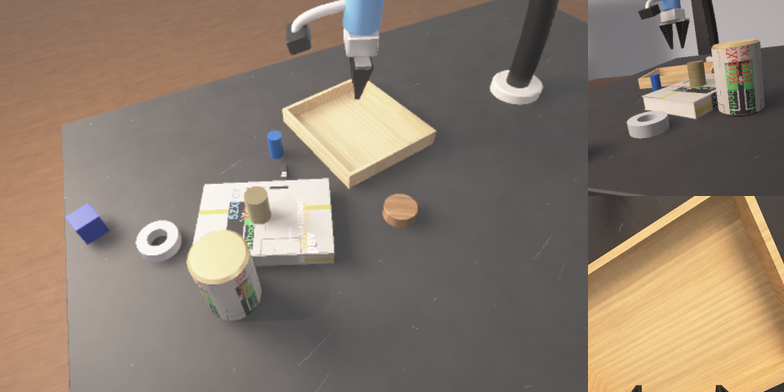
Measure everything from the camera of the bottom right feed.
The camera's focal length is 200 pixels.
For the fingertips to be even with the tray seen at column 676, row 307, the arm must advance 3.6in.
